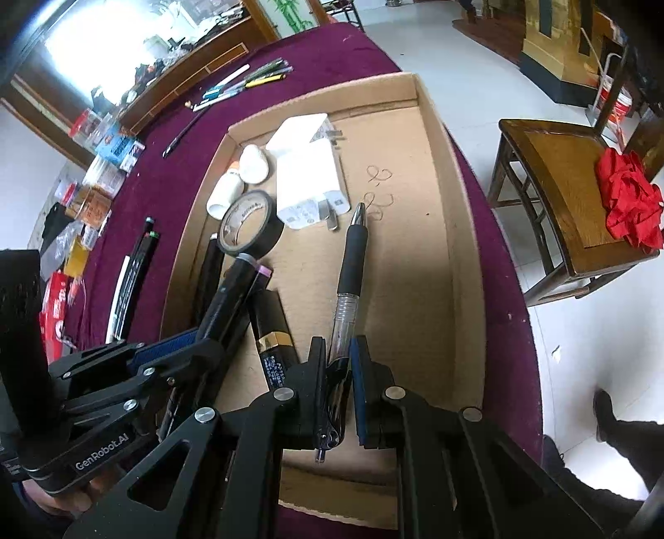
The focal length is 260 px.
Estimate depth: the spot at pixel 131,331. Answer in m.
0.242 m.

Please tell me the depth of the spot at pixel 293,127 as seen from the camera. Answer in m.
0.198 m.

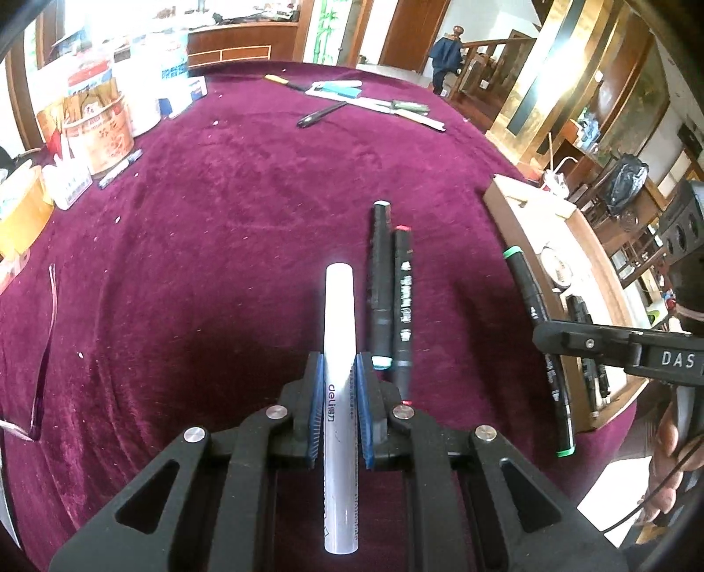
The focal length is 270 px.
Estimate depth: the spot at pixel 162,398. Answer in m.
0.128 m.

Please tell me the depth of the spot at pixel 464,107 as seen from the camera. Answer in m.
2.388 m.

